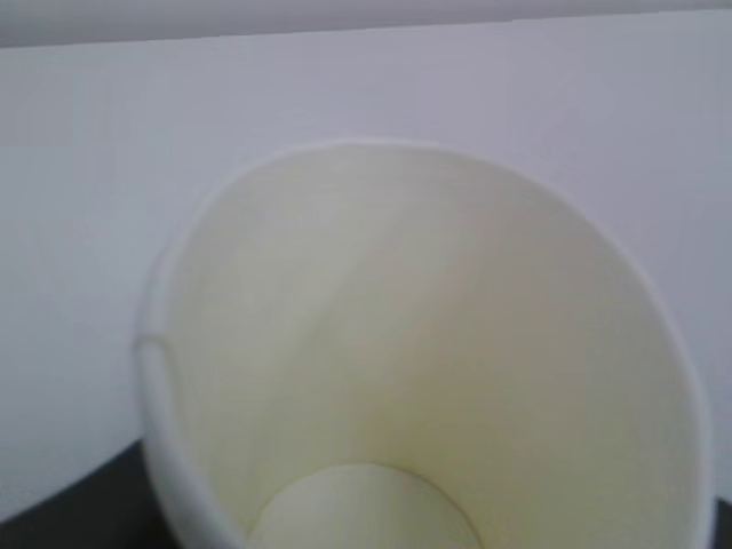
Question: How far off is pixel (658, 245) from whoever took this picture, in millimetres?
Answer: 220mm

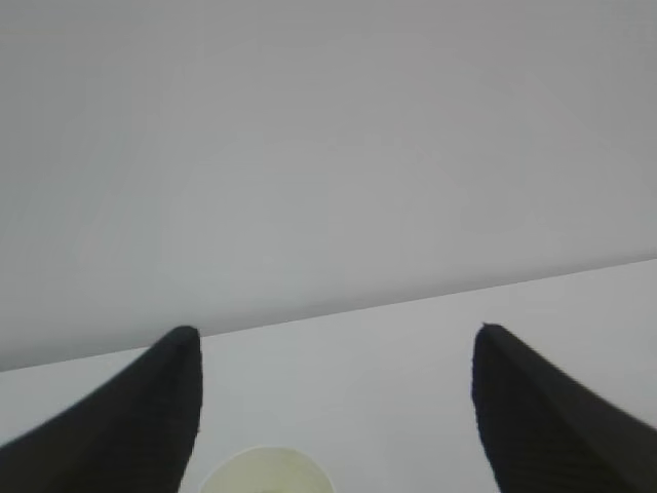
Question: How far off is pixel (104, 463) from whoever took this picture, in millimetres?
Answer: 70mm

